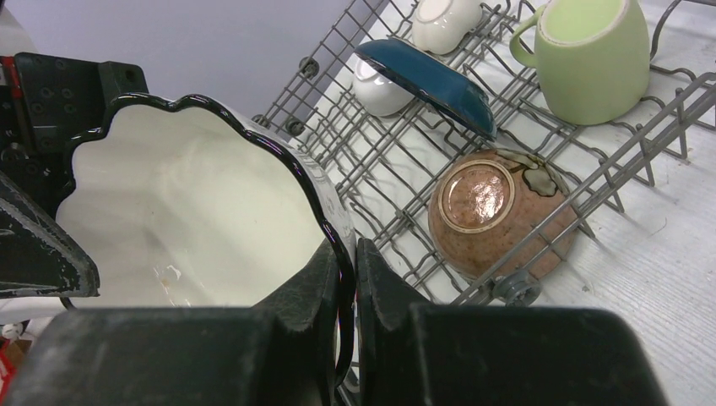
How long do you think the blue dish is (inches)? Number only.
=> 5.1
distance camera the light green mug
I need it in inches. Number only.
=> 10.3
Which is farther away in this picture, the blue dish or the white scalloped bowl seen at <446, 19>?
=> white scalloped bowl
